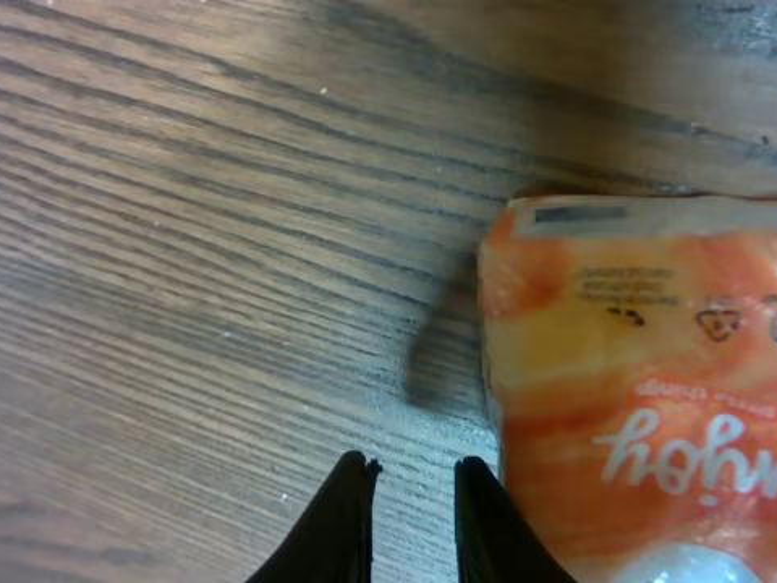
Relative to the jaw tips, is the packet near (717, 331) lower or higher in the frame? Higher.
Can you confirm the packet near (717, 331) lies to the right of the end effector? Yes.
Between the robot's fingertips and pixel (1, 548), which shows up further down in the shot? Pixel (1, 548).
